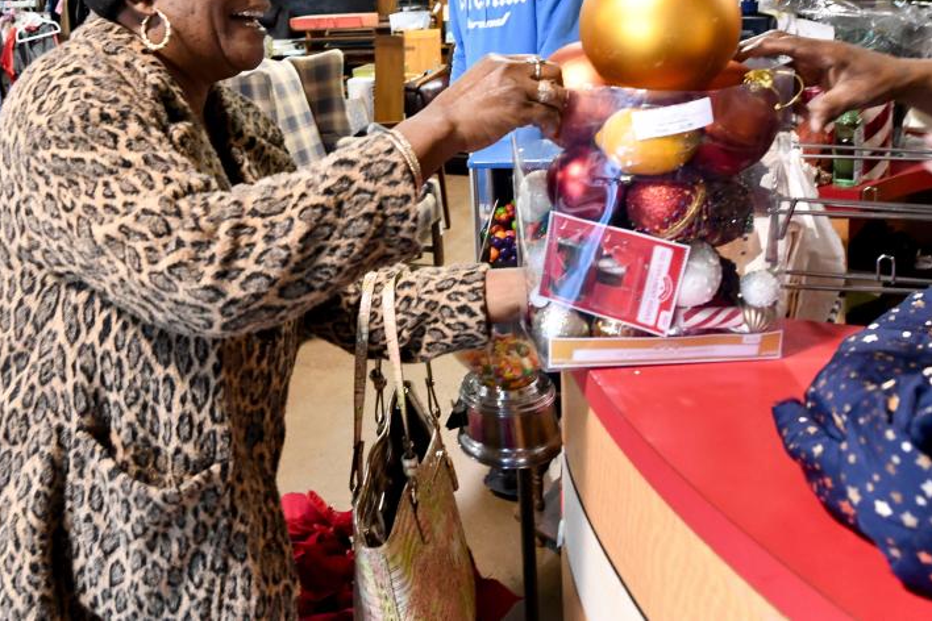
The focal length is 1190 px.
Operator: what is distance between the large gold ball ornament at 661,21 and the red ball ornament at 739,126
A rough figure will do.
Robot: 0.12 metres
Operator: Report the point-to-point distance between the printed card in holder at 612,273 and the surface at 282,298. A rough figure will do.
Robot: It's about 0.30 metres.
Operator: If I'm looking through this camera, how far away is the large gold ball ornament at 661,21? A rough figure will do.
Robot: Depth: 1.07 metres.
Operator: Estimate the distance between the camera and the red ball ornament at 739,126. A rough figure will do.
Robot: 1.08 metres.
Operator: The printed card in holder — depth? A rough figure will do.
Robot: Estimated at 1.10 metres.
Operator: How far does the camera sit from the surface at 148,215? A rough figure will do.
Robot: Somewhere near 1.06 metres.
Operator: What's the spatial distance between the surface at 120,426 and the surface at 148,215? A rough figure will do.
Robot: It comes to 0.25 metres.
